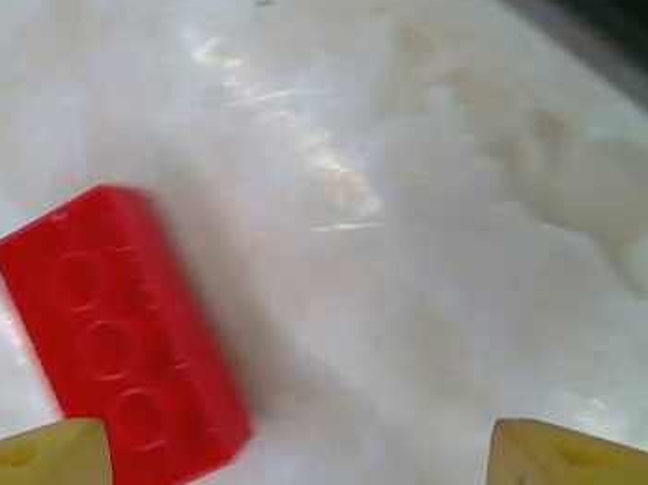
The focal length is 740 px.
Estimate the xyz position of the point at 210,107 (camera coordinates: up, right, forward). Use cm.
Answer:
(3.3, -2.7, 17.4)

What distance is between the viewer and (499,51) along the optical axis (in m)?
0.164

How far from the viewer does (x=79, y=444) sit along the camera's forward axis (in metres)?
0.083

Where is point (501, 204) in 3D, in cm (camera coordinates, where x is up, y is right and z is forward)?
(0.9, 3.9, 16.5)

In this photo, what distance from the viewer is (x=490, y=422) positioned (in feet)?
0.548

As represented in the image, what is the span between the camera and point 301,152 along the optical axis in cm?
17.1

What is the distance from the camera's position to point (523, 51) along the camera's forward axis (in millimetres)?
163

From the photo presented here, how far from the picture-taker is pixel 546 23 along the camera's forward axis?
16.2cm

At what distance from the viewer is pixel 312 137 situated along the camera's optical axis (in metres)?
0.171

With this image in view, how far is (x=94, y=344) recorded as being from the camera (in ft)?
0.515

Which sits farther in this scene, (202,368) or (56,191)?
(56,191)

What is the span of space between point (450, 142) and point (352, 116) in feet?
0.077

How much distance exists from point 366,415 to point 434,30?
0.089m

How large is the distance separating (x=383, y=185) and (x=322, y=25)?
1.60 inches

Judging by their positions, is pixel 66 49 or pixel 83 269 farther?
pixel 66 49

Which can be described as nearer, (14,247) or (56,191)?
(14,247)

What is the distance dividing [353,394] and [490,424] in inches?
1.20

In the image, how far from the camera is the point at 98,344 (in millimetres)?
157

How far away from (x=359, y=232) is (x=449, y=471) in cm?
5.7

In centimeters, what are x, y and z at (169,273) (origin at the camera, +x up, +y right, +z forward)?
(-0.7, -3.5, 16.7)

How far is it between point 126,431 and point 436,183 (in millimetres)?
86
